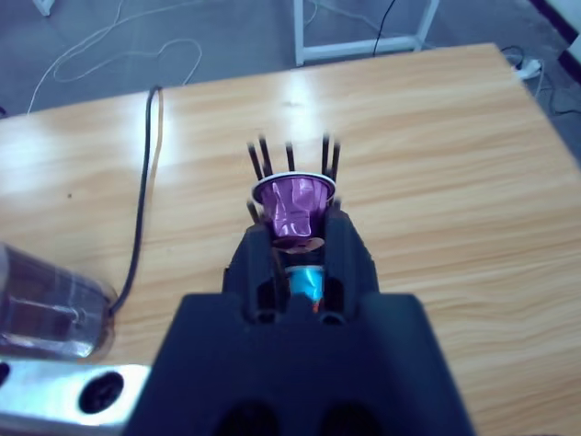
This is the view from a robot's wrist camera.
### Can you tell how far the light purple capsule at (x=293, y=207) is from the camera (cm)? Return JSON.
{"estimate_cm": 11.5}

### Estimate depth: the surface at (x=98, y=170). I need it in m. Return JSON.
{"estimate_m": 0.405}

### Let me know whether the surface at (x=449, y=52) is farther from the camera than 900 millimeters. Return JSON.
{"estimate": false}

